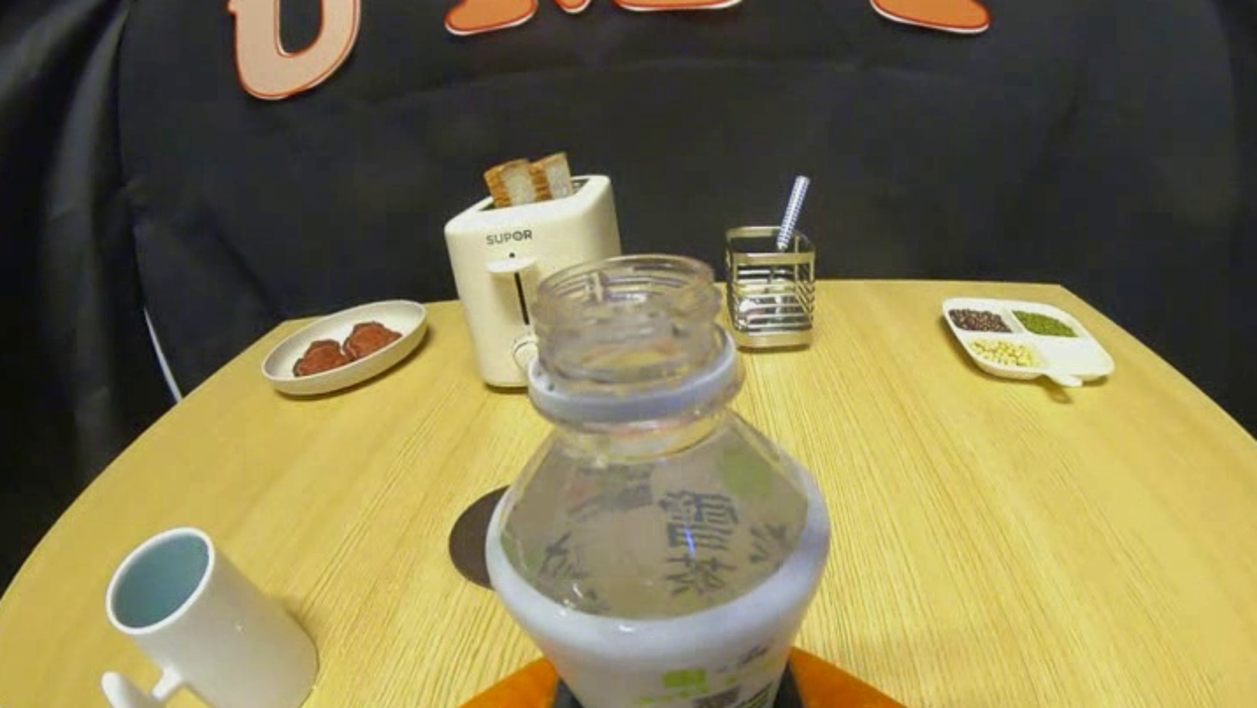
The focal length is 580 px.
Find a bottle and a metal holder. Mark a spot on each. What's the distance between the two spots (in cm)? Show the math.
Bottle: pixel (659, 554), depth ≈ 7.9 cm
Metal holder: pixel (769, 287), depth ≈ 48.0 cm
Gap in the image plane ≈ 16.9 cm
Depth gap = 48.0 − 7.9 = 40.1 cm
Distance = √(gap in the image plane² + depth gap²) = √(16.9² + 40.1²) = 43.5 cm
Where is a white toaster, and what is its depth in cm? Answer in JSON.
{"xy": [517, 273], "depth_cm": 37.3}
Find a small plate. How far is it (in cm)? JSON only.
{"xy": [344, 348], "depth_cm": 52.7}
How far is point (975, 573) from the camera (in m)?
0.243
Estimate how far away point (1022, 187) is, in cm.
54.4
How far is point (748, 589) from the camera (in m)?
0.080
